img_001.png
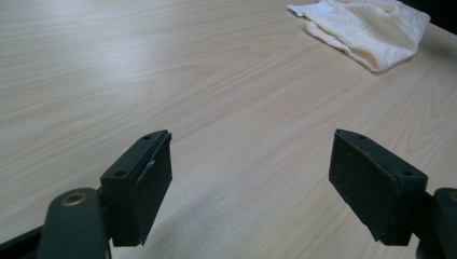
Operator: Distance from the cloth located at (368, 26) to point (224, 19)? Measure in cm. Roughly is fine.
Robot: 20
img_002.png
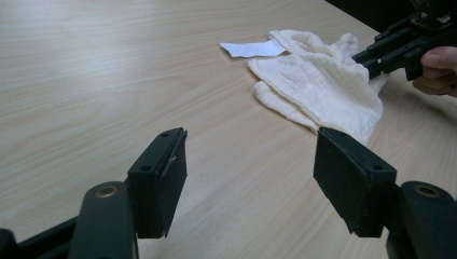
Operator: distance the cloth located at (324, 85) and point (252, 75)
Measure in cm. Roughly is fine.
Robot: 9
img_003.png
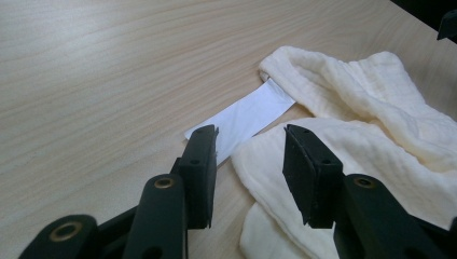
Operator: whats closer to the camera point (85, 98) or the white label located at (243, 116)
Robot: point (85, 98)
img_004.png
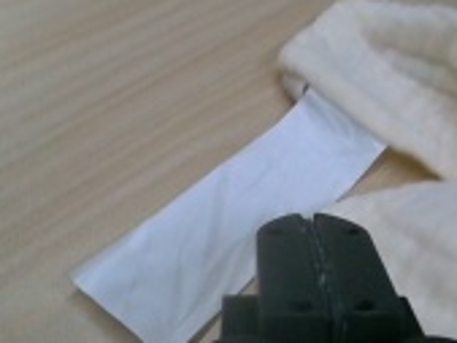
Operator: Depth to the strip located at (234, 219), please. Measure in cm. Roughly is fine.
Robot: 15
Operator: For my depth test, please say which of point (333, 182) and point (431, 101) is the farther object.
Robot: point (431, 101)
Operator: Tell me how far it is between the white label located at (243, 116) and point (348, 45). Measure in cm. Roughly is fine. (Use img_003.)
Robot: 20
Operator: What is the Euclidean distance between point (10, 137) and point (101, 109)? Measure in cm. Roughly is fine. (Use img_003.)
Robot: 4
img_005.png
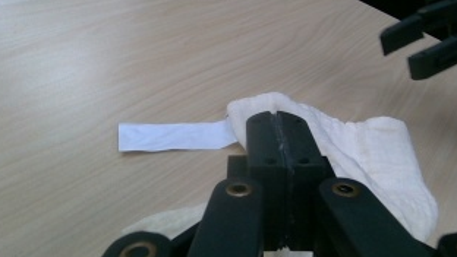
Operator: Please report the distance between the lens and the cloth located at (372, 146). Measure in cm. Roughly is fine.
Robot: 27
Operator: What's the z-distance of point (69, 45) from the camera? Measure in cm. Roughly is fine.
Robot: 32
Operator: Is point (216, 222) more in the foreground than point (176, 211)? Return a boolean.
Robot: true
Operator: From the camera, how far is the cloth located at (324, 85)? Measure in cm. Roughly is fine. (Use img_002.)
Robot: 28
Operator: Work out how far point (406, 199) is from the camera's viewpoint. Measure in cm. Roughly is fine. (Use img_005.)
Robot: 24
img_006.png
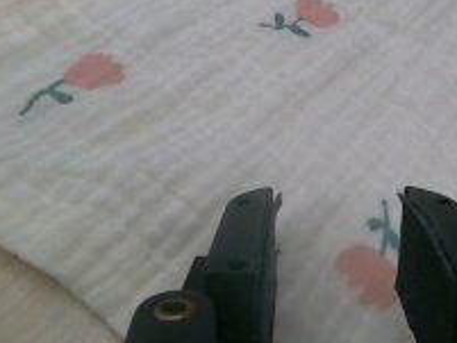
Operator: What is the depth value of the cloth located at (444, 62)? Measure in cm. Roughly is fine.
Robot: 17
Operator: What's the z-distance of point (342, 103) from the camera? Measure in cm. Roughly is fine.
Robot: 15
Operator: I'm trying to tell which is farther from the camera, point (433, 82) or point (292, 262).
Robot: point (433, 82)
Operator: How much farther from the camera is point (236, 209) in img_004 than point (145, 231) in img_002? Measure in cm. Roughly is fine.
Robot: 8
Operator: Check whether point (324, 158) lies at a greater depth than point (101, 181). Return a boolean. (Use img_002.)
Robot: false
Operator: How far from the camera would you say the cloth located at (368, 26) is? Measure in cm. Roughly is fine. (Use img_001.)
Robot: 33
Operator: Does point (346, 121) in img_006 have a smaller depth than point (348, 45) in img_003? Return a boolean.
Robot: true
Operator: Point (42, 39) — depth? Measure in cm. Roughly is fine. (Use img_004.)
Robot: 18
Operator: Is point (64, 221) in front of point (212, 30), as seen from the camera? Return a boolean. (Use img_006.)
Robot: true
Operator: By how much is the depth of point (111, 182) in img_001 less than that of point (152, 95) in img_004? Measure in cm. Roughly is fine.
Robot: 11
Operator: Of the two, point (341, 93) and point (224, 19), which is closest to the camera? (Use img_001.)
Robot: point (341, 93)
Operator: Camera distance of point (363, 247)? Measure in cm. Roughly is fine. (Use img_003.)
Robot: 5
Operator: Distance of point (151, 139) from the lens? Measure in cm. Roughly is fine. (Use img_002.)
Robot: 17
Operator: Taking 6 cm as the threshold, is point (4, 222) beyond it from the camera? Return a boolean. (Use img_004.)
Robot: true
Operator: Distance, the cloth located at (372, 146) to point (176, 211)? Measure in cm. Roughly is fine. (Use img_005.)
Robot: 17
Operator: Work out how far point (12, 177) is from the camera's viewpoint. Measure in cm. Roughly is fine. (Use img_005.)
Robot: 21
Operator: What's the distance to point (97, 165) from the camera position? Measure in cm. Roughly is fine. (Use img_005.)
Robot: 23
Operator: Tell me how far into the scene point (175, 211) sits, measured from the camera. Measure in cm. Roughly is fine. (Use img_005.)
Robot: 22
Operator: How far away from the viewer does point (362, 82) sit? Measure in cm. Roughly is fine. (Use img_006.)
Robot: 16
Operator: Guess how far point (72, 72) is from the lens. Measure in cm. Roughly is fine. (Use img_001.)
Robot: 19
